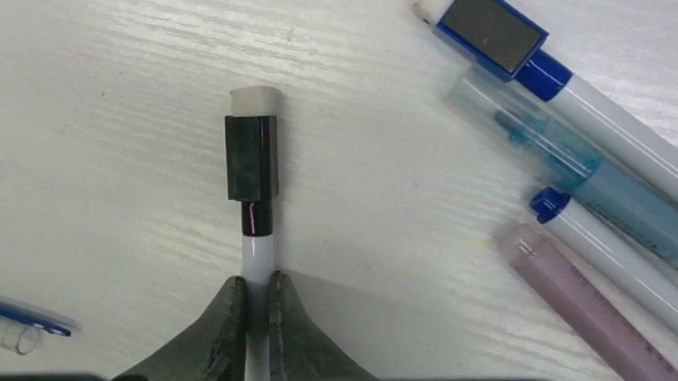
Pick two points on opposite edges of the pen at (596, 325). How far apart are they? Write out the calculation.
Actual size ~ 1.1 cm
Edges: (583, 339), (615, 308)
Apparent size = sqrt((615 - 583)**2 + (339 - 308)**2) = 45 px
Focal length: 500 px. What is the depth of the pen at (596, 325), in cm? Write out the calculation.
Depth = focal length * actual size / apparent size = 500 * 1.1 / 45 = 12.2 cm
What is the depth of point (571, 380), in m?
0.134
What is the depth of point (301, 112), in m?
0.136
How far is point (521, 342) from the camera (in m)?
0.135
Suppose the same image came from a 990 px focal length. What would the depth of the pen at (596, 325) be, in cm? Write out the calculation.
Depth = focal length * actual size / apparent size = 990 * 1.1 / 45 = 24.2 cm
